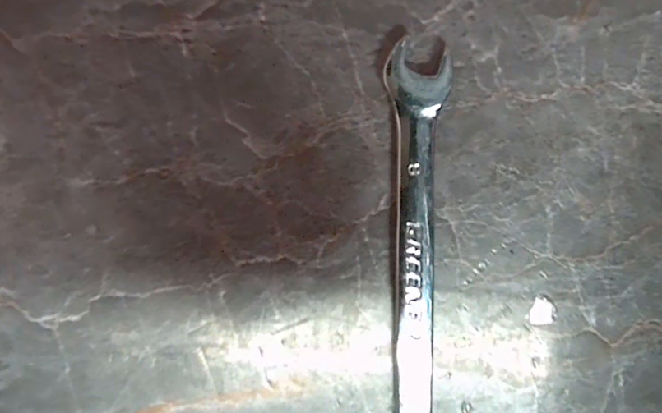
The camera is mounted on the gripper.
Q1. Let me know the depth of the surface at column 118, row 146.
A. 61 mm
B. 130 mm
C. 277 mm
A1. B.

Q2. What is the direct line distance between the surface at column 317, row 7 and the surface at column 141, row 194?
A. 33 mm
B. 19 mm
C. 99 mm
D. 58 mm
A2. D.

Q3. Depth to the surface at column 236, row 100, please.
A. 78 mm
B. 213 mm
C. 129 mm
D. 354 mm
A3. C.

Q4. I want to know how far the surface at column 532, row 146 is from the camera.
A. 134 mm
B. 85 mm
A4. A.

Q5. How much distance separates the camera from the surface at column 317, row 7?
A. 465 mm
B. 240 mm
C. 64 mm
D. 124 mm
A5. D.

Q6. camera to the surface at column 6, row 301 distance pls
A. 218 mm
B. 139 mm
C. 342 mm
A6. B.

